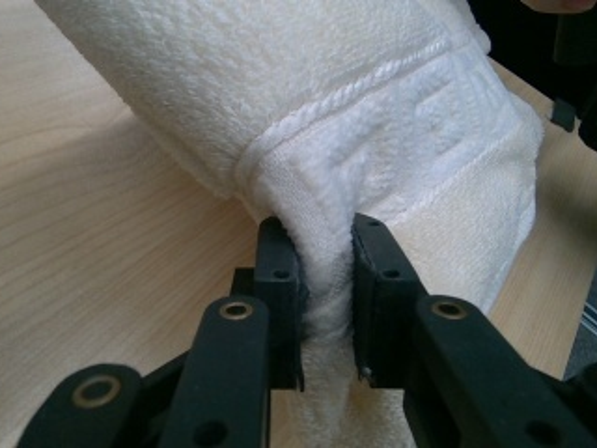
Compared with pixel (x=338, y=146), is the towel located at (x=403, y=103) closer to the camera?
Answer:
nope
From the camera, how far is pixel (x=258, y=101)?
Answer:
Its depth is about 9.1 centimetres.
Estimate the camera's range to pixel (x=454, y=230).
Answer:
Looks like 13.3 centimetres.
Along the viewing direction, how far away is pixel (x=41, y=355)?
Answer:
13.6 centimetres, roughly.
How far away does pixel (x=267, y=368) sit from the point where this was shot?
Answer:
About 6.1 centimetres from the camera.
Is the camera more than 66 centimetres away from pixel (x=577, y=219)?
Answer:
nope
